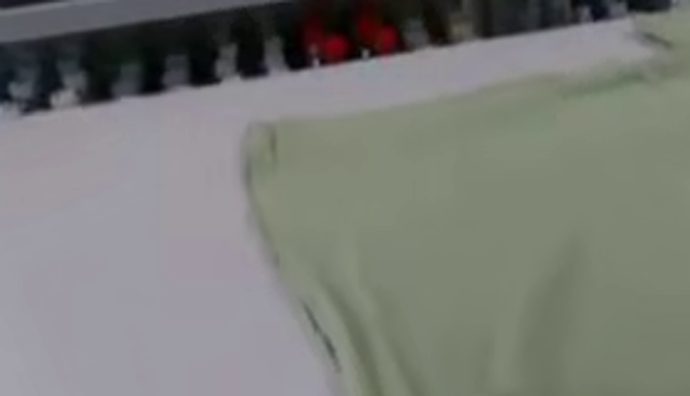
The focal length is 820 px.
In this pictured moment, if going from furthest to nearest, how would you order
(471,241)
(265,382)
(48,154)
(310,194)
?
(48,154) → (310,194) → (471,241) → (265,382)

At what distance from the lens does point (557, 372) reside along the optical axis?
0.339m

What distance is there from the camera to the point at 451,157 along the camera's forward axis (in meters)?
0.511

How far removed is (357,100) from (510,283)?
0.831 ft

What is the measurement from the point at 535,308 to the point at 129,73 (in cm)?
102.8

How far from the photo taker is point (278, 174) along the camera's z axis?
0.524 meters

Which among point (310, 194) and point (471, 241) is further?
point (310, 194)

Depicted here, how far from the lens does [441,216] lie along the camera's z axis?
18.15 inches

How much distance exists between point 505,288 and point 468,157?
133 mm

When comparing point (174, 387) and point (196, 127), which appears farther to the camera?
point (196, 127)

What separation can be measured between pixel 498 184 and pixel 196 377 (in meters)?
0.204

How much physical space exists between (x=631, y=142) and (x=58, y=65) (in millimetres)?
1020

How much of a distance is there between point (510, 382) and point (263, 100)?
0.353 meters

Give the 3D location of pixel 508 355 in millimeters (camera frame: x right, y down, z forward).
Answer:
(72, 69, 351)

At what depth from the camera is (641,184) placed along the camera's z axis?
0.453 metres

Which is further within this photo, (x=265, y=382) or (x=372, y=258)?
(x=372, y=258)

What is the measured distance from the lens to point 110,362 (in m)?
0.404

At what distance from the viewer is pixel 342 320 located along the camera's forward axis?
0.390 m

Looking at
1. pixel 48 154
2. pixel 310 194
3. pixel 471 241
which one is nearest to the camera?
pixel 471 241

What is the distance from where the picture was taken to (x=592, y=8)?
136.4 cm

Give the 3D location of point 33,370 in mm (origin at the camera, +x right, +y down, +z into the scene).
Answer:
(-145, 82, 409)

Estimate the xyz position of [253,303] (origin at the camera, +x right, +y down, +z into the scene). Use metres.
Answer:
(-0.045, 0.054, 0.426)

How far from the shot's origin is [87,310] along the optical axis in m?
0.443
